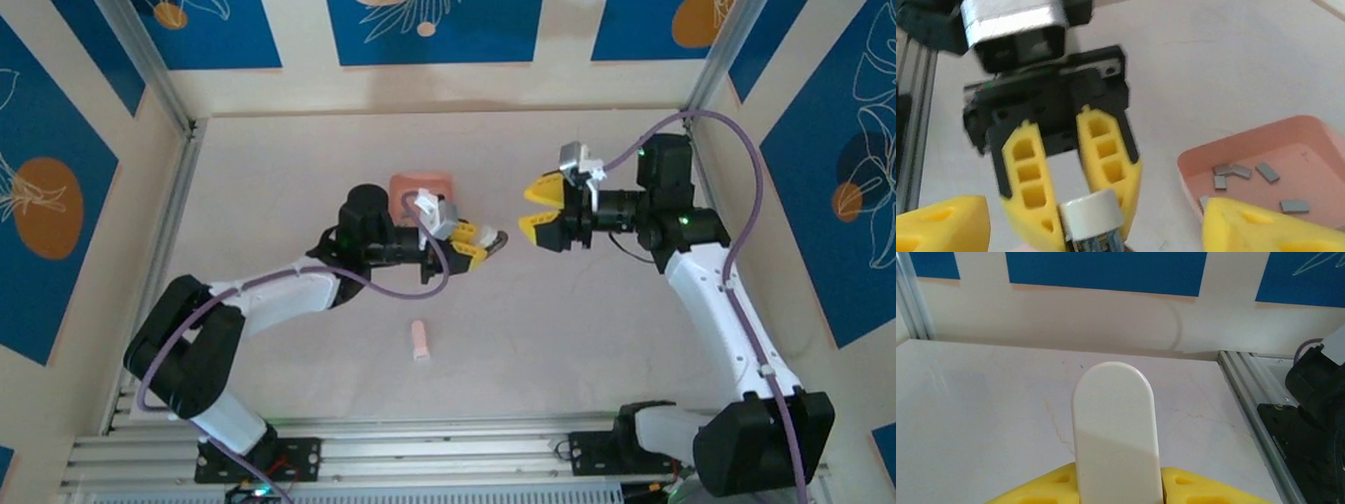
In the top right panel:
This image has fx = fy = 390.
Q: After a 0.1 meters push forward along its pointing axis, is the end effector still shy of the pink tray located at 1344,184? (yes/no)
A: yes
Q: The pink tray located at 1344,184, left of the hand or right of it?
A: right
